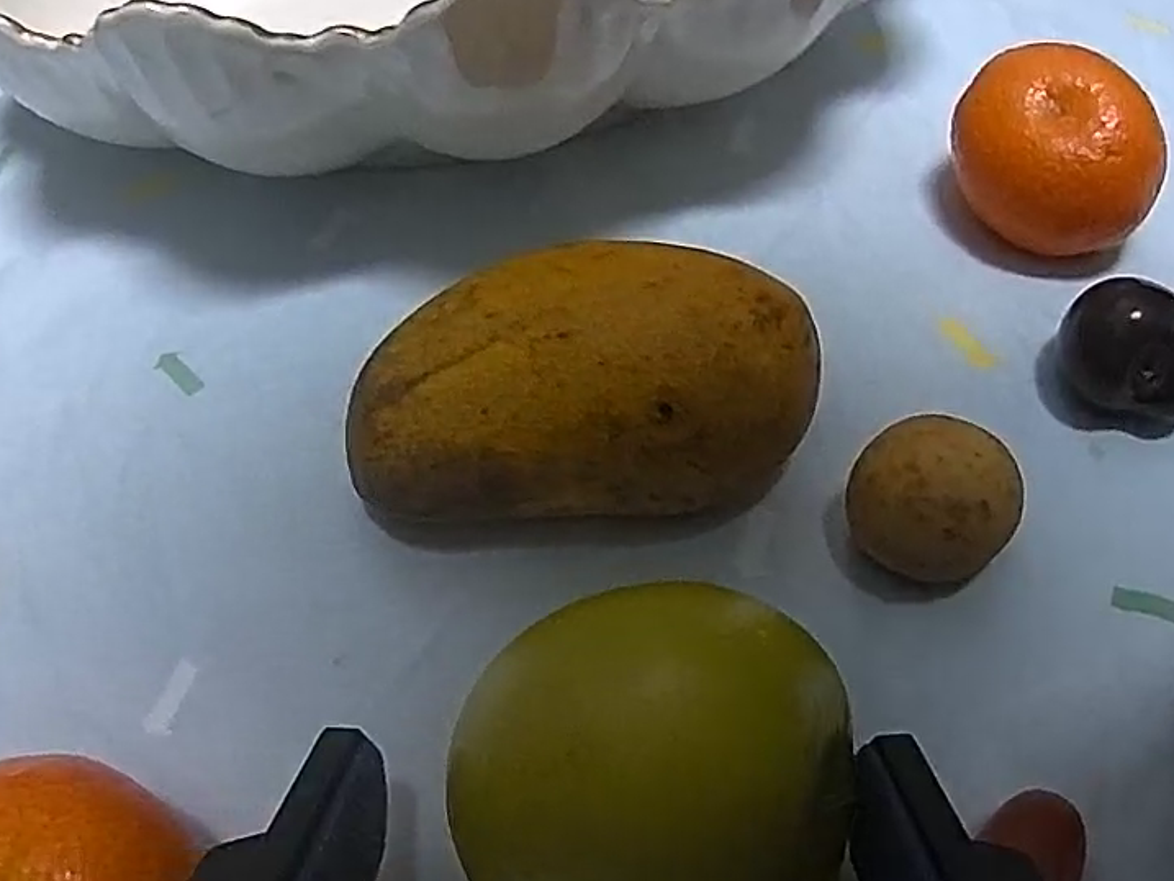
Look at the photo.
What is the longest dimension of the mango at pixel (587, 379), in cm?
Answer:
approximately 7.1 centimetres
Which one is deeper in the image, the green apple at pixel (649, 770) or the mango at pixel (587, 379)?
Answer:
the mango
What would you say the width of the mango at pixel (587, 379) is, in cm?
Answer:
approximately 4.3 centimetres
